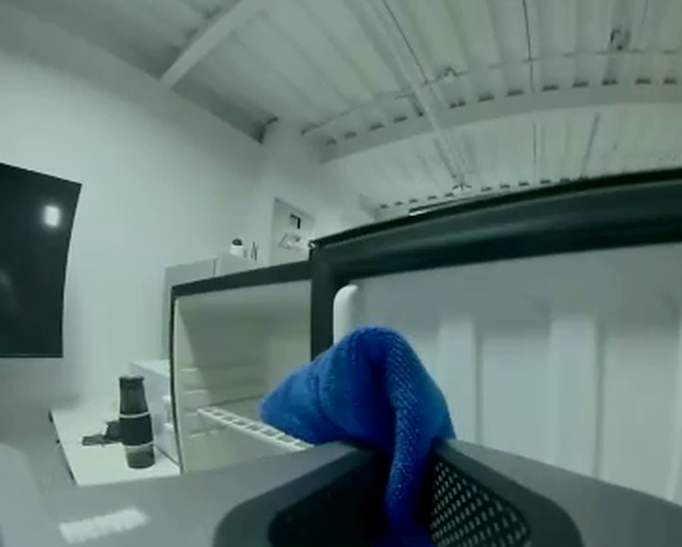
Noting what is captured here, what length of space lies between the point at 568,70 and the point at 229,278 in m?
2.400

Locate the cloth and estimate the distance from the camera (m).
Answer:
(409, 471), 0.078 m

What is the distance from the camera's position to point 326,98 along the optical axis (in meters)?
2.173

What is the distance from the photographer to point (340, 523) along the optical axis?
0.066 m

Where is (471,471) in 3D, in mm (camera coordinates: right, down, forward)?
(35, 57, 63)

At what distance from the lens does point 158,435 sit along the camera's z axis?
74.5 cm

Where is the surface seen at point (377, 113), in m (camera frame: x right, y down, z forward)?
(0.264, -1.379, 2.281)

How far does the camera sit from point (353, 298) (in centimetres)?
18.1

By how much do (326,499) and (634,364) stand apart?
0.430ft

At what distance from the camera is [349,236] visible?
0.202 metres

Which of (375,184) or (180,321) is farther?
(375,184)

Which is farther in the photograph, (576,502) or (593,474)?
(593,474)

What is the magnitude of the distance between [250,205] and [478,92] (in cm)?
198.7

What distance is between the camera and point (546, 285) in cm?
10.9

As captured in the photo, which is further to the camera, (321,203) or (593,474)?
(321,203)

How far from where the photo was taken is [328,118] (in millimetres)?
2430

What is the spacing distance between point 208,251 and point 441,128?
194.7 cm

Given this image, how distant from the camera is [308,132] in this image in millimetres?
2580
